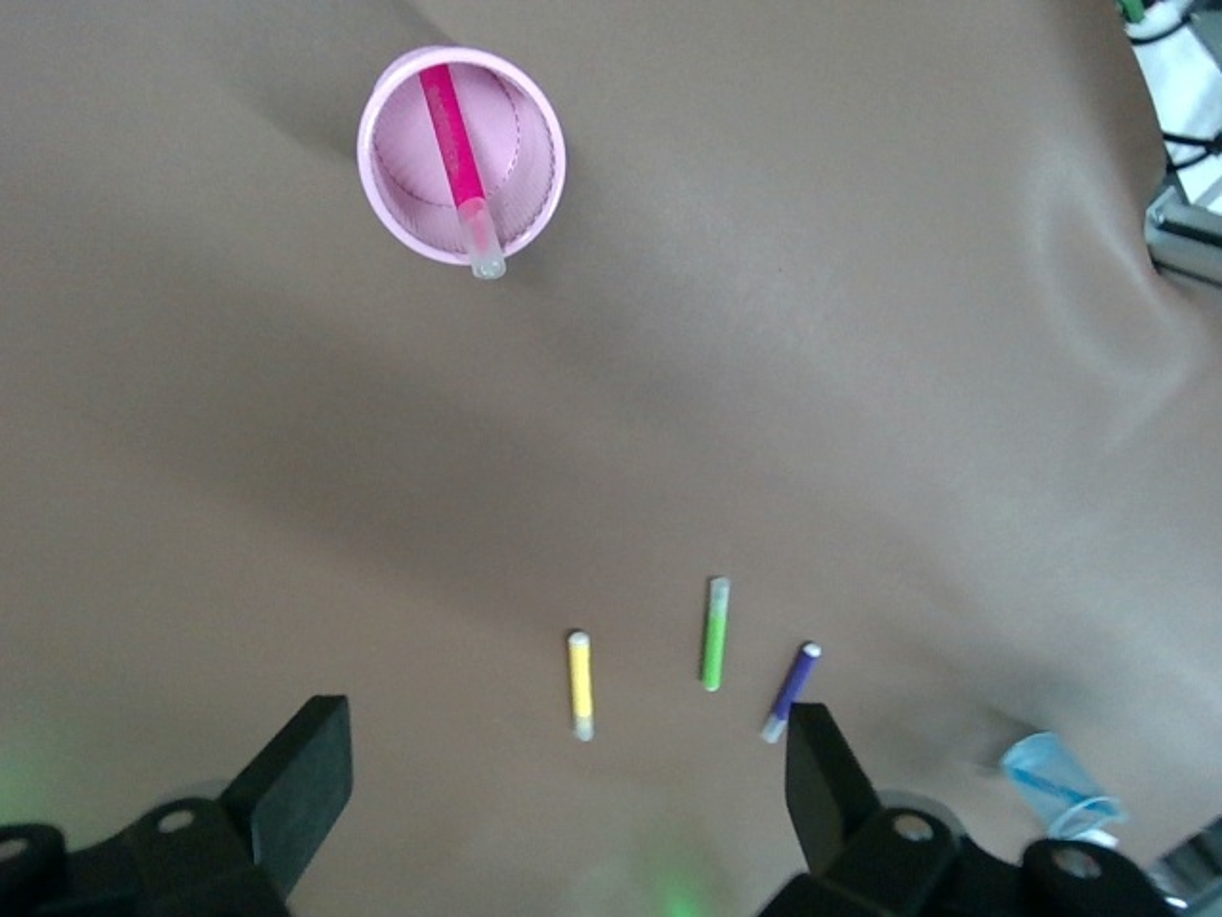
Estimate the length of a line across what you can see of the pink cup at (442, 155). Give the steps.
True span: about 8.8 cm
Edges: (358, 155), (564, 155)
Apparent span = 564 - 358 = 206 px
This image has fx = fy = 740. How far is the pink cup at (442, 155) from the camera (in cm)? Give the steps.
Depth = focal length * true span / apparent span = 740 * 8.8 / 206 = 31.6 cm
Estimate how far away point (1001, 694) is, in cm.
87.7
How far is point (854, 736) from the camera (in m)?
0.835
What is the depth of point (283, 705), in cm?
58.2
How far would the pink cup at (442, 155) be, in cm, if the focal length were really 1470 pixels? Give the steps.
Depth = focal length * true span / apparent span = 1470 * 8.8 / 206 = 62.8 cm
